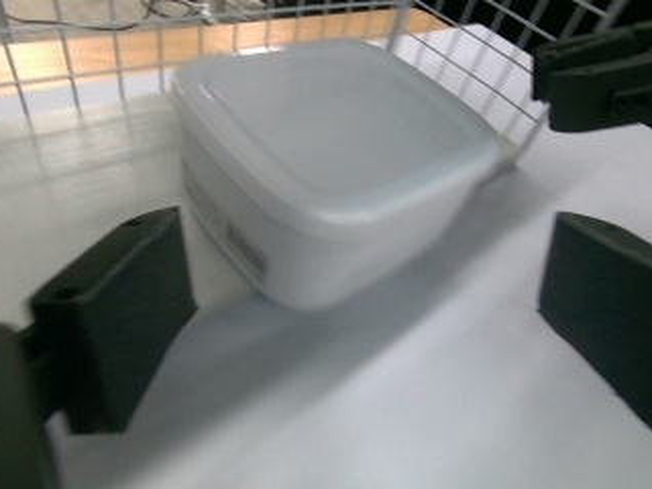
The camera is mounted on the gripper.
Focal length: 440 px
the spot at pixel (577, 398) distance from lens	21.1 cm
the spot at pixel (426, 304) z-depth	23.0 cm
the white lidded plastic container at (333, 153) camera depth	16.4 cm
